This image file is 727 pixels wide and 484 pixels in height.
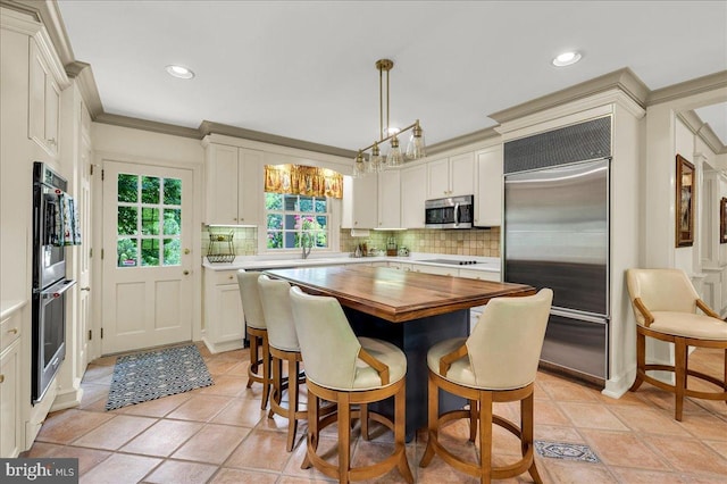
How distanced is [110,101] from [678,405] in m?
5.21

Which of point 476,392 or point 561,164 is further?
point 561,164

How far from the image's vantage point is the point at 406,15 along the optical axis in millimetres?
1856

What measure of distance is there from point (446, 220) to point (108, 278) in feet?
12.8

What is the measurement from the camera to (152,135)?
3.65 metres

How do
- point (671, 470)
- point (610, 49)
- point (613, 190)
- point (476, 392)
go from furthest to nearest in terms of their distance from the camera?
point (613, 190), point (610, 49), point (671, 470), point (476, 392)

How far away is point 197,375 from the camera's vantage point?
296 cm

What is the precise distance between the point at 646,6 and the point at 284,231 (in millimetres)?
4066

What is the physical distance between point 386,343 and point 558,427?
1376 millimetres

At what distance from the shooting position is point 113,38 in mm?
2084

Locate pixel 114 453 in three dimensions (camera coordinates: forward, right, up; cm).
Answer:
(189, -143, -122)

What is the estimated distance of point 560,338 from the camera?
2920 mm

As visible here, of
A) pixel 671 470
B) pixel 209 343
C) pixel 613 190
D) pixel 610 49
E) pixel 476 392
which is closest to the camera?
pixel 476 392

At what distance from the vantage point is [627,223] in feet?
8.85

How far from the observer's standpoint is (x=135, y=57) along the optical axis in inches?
90.8

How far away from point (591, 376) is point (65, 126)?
176 inches

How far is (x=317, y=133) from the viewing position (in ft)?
13.1

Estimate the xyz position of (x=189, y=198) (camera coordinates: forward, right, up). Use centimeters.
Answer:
(386, -205, 51)

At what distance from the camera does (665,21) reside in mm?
1875

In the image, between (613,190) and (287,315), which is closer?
(287,315)

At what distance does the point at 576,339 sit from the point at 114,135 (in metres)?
4.90

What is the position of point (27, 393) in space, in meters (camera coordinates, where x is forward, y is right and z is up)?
(1.80, -1.84, -0.83)

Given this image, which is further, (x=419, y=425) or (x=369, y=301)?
(x=419, y=425)
